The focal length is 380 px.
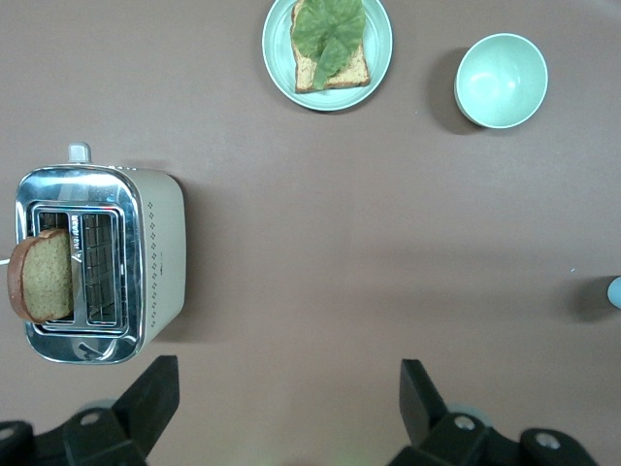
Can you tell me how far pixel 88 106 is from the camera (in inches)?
23.66

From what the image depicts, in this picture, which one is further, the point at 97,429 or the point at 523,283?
the point at 523,283

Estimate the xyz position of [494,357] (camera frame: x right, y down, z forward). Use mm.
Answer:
(320, 213, 661)

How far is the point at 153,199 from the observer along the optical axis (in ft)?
1.612

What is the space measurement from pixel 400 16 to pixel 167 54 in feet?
1.223

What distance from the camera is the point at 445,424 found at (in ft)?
0.353

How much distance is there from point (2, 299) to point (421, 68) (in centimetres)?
79.8

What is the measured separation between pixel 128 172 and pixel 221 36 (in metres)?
0.276

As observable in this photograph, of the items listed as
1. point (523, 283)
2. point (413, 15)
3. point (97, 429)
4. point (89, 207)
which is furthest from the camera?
point (523, 283)

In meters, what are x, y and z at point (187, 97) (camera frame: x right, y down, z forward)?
(-0.202, -0.224, 0.600)

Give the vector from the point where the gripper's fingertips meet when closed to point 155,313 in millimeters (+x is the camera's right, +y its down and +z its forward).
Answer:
(-203, 40, 341)

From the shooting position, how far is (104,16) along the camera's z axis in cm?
58.4

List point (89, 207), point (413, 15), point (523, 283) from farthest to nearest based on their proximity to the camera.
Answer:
point (523, 283) > point (413, 15) > point (89, 207)

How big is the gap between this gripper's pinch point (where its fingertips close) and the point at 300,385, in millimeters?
541

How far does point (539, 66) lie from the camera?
55.6 cm

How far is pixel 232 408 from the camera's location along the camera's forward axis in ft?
2.201

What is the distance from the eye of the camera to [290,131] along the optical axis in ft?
1.997

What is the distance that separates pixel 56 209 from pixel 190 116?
252 mm

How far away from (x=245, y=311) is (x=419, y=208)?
343 mm

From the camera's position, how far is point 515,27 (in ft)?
1.936

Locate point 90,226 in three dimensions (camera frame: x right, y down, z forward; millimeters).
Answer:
(-273, -13, 457)

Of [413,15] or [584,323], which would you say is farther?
[584,323]

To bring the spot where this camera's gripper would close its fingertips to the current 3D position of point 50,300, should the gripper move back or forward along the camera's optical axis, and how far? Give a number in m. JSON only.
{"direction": "forward", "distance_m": 0.283}

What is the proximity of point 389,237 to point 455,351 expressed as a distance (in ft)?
0.779

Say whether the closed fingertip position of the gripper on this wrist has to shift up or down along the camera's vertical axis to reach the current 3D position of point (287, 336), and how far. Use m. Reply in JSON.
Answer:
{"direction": "down", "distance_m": 0.110}

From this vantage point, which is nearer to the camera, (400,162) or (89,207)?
(89,207)

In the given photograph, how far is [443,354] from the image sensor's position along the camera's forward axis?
25.97 inches
